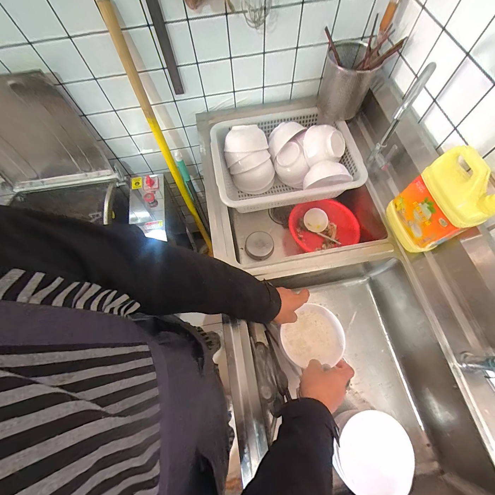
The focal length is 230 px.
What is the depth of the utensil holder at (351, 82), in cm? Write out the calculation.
Edges: (352, 39), (334, 123)
True size ≈ 27.5 cm
Apparent size = sqrt((352 - 334)^2 + (123 - 39)^2) = 86 px
Distance from the camera = focal length * true size / apparent size = 230 * 27.5 / 86 = 73.5 cm
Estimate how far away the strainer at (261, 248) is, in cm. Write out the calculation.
Edges: (259, 230), (259, 261)
True size ≈ 10.4 cm
Apparent size = 261 - 230 = 31 px
Distance from the camera = focal length * true size / apparent size = 230 * 10.4 / 31 = 77.2 cm
